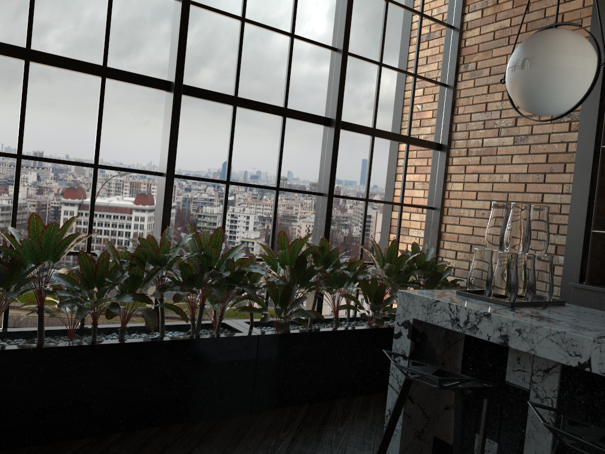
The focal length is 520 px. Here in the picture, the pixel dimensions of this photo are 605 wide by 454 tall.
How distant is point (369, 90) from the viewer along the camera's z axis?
4.09m

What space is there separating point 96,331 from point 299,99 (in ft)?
6.85

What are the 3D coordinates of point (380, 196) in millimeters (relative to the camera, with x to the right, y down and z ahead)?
(635, -247, 4251)

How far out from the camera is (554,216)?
3717 millimetres

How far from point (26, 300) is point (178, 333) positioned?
2.75 feet

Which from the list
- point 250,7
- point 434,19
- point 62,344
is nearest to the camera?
point 62,344

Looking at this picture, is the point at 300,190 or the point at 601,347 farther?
the point at 300,190

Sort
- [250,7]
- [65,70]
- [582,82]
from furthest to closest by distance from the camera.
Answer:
[250,7] → [65,70] → [582,82]

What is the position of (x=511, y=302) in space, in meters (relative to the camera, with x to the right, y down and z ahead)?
(0.82, 0.30, 2.07)

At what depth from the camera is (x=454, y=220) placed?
4441mm

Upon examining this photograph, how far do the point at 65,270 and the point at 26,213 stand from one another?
383 mm

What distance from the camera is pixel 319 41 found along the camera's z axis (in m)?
3.79

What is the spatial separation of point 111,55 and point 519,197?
9.81 feet

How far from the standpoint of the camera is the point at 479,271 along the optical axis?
2.22 meters

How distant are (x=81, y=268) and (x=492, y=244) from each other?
1902 millimetres

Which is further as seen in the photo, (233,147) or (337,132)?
(337,132)

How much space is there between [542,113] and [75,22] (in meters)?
2.44

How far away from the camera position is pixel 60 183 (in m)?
2.91

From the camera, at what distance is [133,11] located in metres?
3.05

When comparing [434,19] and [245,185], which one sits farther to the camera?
[434,19]

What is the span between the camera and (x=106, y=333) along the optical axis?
2.85m

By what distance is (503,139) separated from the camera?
4104mm

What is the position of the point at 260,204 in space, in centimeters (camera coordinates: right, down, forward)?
(-29, -16, 363)
